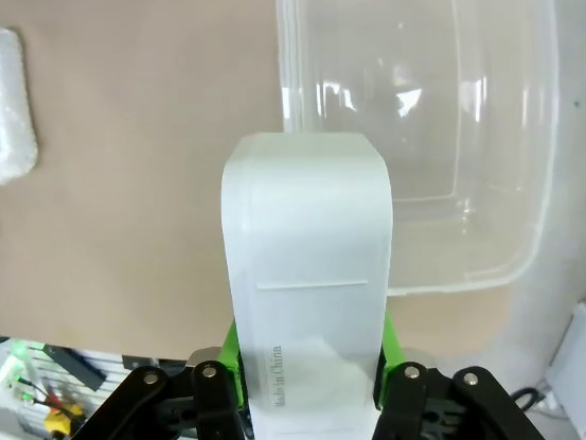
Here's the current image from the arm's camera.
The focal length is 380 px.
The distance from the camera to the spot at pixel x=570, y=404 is 133.8 cm.
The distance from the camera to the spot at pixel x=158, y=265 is 42.5 cm.
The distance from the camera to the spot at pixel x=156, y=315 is 45.1 cm.
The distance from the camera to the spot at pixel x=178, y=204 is 39.6 cm.
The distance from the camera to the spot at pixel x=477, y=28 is 31.6 cm.
